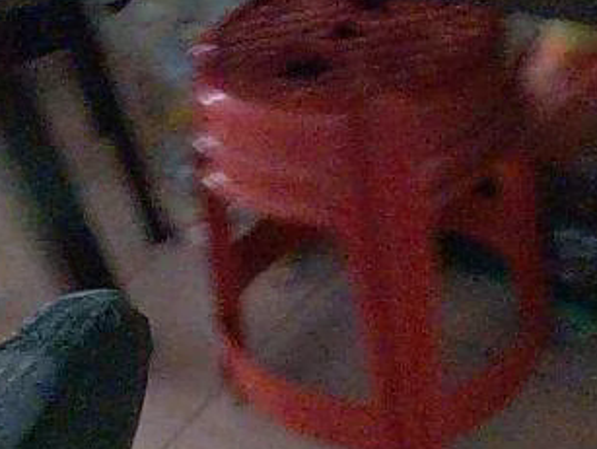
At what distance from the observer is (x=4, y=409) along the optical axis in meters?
0.069

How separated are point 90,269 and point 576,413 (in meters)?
0.593

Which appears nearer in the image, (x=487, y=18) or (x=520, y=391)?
(x=487, y=18)

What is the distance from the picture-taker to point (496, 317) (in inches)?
40.02

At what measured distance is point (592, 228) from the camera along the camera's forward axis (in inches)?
37.36

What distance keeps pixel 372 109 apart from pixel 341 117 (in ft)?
0.080

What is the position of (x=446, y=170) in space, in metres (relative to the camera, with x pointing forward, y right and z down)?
(0.638, 0.119, -0.043)

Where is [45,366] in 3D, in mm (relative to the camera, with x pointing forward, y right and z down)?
(75, -24, 14)

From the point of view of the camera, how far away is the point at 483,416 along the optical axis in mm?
851

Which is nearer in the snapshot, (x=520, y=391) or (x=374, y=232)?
(x=374, y=232)

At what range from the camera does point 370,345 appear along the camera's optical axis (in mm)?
710

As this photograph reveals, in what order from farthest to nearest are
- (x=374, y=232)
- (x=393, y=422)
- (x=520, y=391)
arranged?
(x=520, y=391) → (x=393, y=422) → (x=374, y=232)

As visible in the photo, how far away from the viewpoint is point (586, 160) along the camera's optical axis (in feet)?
3.092

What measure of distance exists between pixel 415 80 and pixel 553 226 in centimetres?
42.3

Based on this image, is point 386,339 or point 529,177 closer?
point 386,339

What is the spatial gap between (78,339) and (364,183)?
54.7 cm

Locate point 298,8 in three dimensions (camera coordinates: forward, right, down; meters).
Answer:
(0.784, 0.000, -0.208)

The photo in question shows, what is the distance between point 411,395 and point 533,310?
0.225m

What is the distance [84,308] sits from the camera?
88mm

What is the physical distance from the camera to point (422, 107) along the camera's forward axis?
60.9cm

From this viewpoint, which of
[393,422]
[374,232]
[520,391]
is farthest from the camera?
[520,391]

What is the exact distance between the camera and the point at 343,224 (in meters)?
0.651

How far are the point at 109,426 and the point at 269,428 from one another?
882mm
